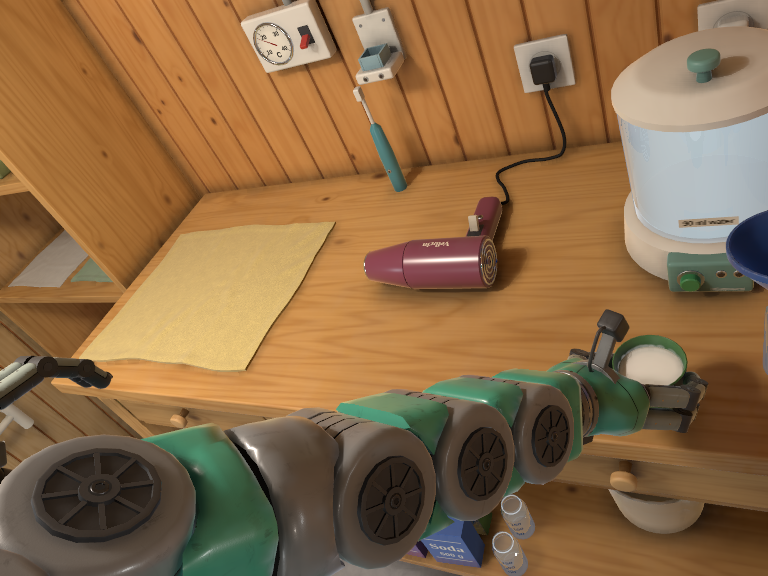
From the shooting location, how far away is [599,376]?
20.36 inches

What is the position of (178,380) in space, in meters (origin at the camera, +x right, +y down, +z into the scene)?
(-0.342, 0.154, 1.003)

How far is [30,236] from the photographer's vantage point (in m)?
1.72

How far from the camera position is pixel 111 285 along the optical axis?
1420mm

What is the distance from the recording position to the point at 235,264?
1191 mm

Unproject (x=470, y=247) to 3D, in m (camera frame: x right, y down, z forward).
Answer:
(0.122, -0.057, 0.846)

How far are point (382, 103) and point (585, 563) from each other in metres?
0.98

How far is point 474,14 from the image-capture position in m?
0.95

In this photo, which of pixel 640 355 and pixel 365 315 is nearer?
pixel 640 355

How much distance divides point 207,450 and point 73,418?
1.85 metres

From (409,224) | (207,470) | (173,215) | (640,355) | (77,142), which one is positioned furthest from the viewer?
(173,215)

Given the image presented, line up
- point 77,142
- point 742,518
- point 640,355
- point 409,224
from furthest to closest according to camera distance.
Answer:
point 77,142 → point 742,518 → point 409,224 → point 640,355

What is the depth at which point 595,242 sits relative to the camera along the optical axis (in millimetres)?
869

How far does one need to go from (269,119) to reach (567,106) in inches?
23.58

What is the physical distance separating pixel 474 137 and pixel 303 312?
453 millimetres

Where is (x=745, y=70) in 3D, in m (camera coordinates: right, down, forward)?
(0.362, -0.218, 0.603)

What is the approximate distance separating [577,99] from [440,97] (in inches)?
9.28

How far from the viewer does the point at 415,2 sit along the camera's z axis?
967 mm

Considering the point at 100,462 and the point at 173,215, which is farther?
the point at 173,215

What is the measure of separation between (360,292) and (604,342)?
1.711ft

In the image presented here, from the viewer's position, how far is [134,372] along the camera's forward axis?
1066 millimetres

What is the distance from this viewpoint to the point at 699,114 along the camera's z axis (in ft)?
1.98
